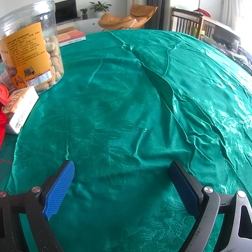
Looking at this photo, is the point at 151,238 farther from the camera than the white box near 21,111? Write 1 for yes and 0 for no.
0

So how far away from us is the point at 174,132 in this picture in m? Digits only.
0.12

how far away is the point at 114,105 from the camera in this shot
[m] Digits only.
0.14

